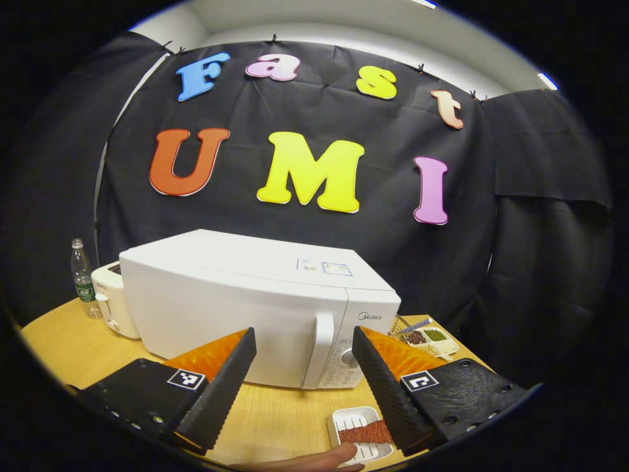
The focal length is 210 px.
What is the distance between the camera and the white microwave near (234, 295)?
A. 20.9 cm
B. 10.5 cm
A. 20.9 cm

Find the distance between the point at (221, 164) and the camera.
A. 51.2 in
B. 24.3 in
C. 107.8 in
B. 24.3 in

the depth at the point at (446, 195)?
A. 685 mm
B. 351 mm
A. 685 mm

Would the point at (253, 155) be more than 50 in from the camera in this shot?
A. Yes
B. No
B. No

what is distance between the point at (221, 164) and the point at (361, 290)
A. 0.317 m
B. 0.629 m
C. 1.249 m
B. 0.629 m

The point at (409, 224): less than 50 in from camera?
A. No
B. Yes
B. Yes

